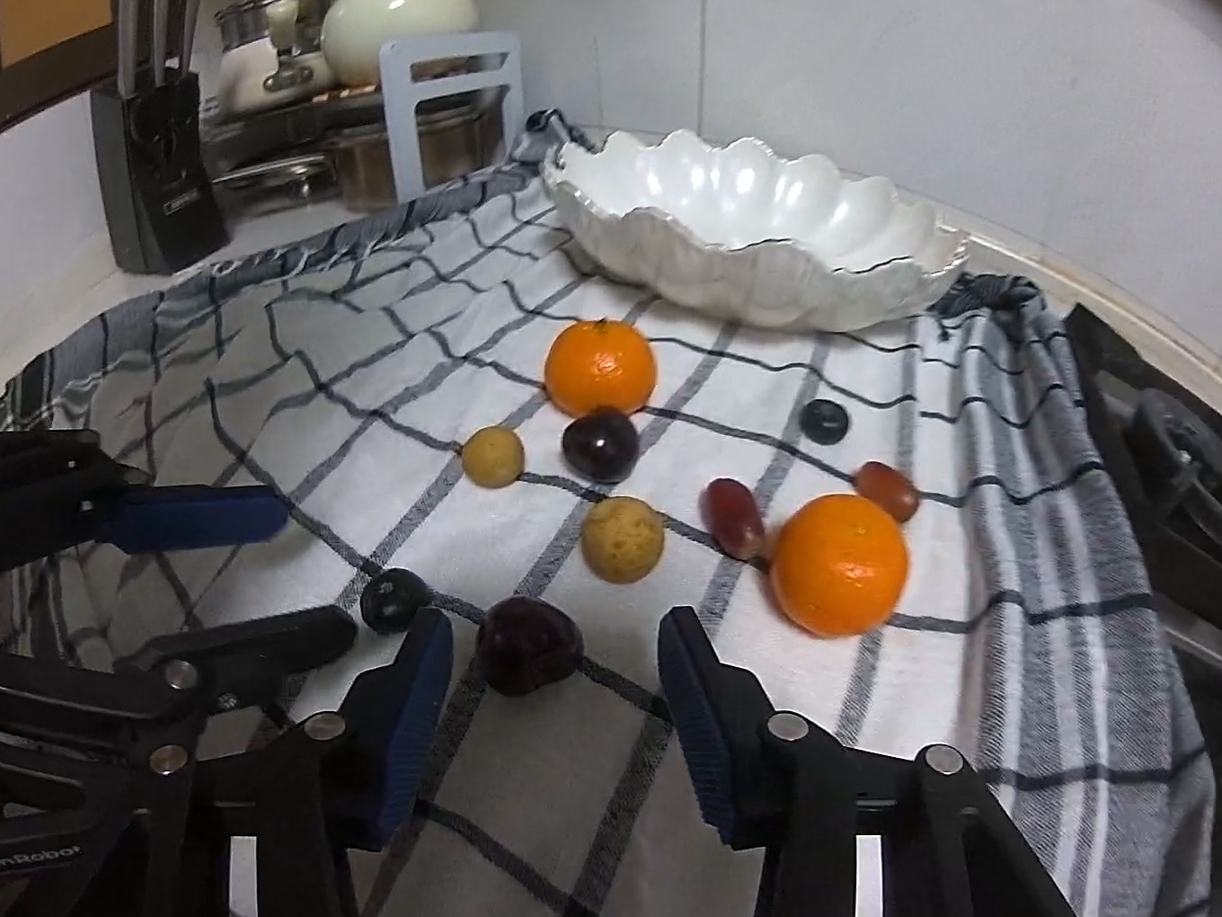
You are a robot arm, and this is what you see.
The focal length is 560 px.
If a divider is placed between the dark plum and the knife block @ (x=157, y=168), on which side of it in the image does the knife block @ (x=157, y=168) end up, left or right? Answer: left
For an observer way out past the knife block @ (x=157, y=168) and the dark plum, facing the camera, which would be the foreground object, the knife block @ (x=157, y=168) or the dark plum? Answer: the knife block
If a ripple spread out evenly in all directions from the camera, which object would it pass first, the cream jar or the dark plum? Answer: the dark plum
When pixel columns are numbered from the left, which object has the smaller column index, the knife block @ (x=157, y=168) or the cream jar? Answer: the knife block
If this photo were flipped upside down, would the cream jar appear above the dark plum? Answer: no
If a waterline drawn on the image rose steadily from its bottom edge, which of the cream jar or the dark plum would it reach first? Answer: the dark plum
